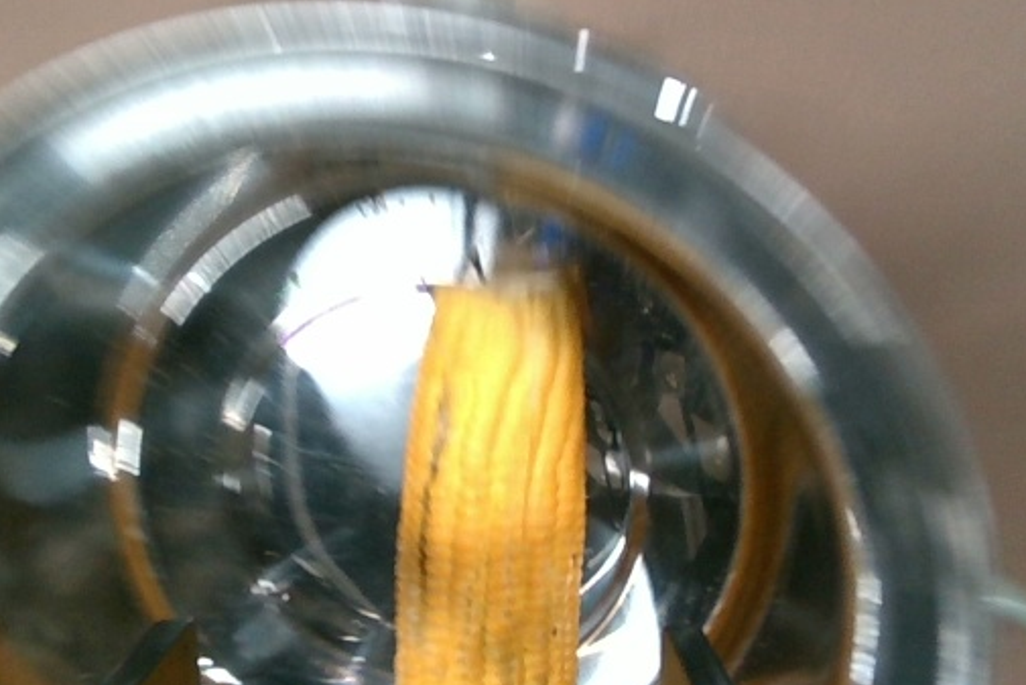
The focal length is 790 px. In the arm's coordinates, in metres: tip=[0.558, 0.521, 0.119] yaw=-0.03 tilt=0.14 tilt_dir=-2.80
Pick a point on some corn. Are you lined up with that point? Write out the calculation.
Corn: at (496, 559)
Where the gripper would land: (451, 605)
Error right in the picture ≈ 0.011 m
Error up in the picture ≈ 0.011 m
Picture right, in the arm's axes = (cos(yaw), sin(yaw)) = (cos(-0.03), sin(-0.03)) = (1.000, -0.030)
Picture up, in the arm's axes = (-sin(yaw), cos(yaw)) = (0.030, 1.000)
Move = error right × picture right + error up × picture up = 0.011 × (1.000, -0.030) + 0.011 × (0.030, 1.000) = (0.011, 0.011) m
New position = tip + move = (0.558, 0.521) + (0.011, 0.011) = (0.569, 0.532) m
Length of the move = √(0.011² + 0.011²) = 0.016 m
Lined up (within 0.02 m)? 0.016 < 0.02, so yes
